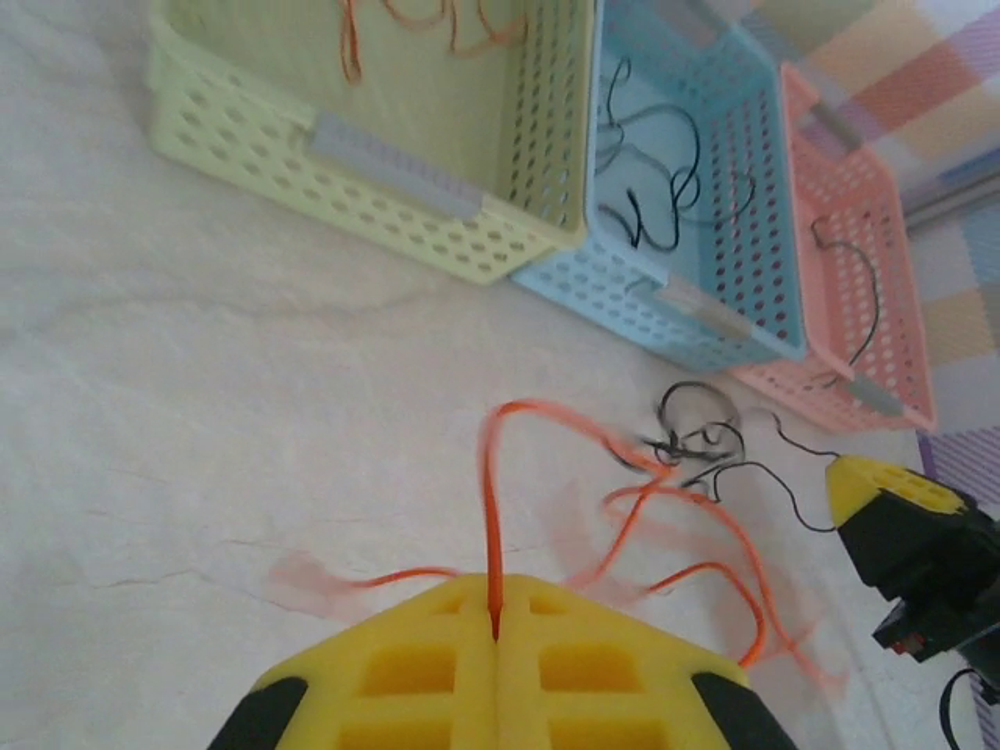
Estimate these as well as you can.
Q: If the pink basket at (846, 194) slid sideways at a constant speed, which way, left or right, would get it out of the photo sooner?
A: right
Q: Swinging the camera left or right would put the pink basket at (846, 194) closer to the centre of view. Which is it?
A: right
